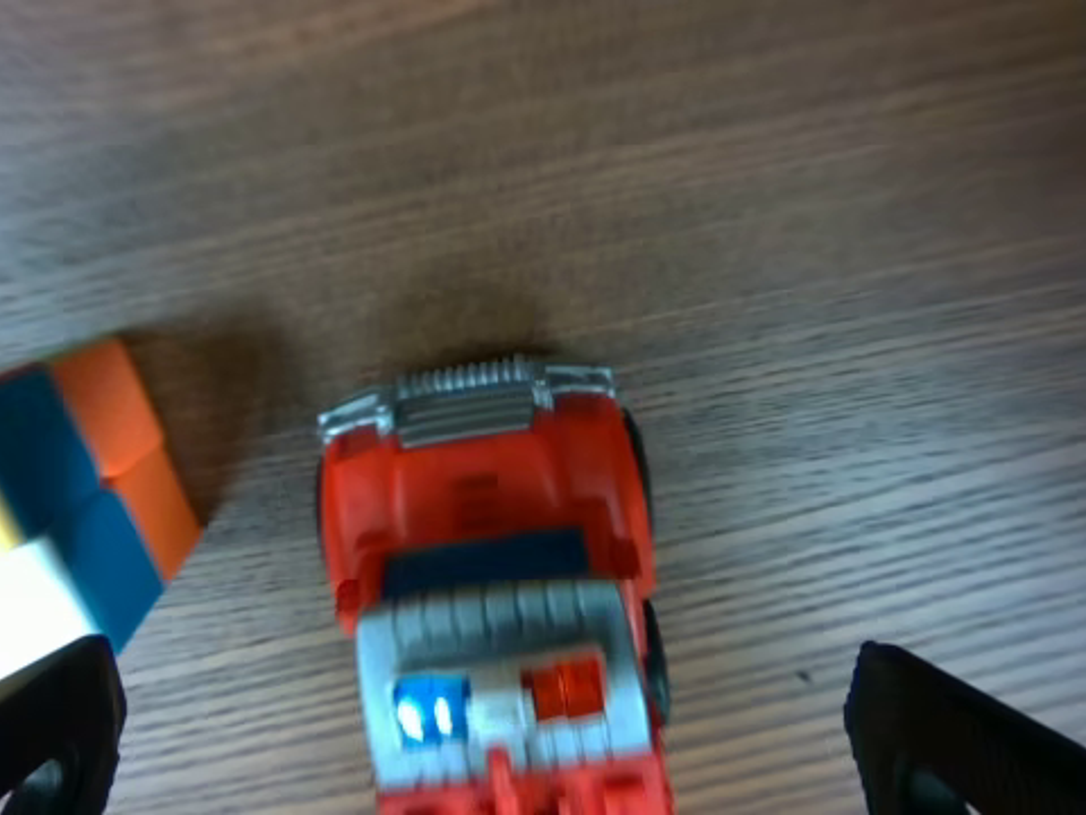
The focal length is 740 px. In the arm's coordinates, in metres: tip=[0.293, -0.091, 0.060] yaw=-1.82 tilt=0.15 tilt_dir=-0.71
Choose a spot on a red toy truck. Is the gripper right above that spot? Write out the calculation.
Red toy truck: pixel (496, 635)
Spot straight below the gripper: (487, 655)
Offset right in the picture ≈ 0.001 m
Offset up in the picture ≈ 0.000 m
Picture right, in the arm's axes = (cos(yaw), sin(yaw)) = (cos(-1.82), sin(-1.82)) = (-0.247, -0.969)
Picture up, in the arm's axes = (-sin(yaw), cos(yaw)) = (0.969, -0.247)
Move = offset right · picture right + offset up · picture up = 0.001 · (-0.247, -0.969) + 0.000 · (0.969, -0.247) = (0.000, -0.001) m
Goal = tip + move = (0.293, -0.091) + (0.000, -0.001) = (0.293, -0.092) m
Distance to move = √(0.000² + (-0.001)²) = 0.001 m
Lined up (within 0.02 m)? 0.001 < 0.02, so yes
